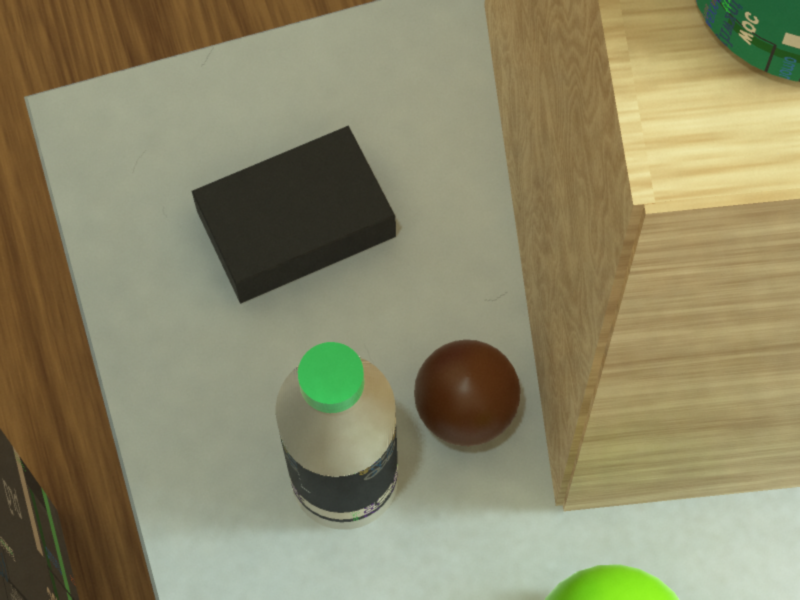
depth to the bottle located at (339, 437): 824 mm
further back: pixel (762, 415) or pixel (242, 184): Pixel (242, 184)
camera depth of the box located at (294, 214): 982 mm
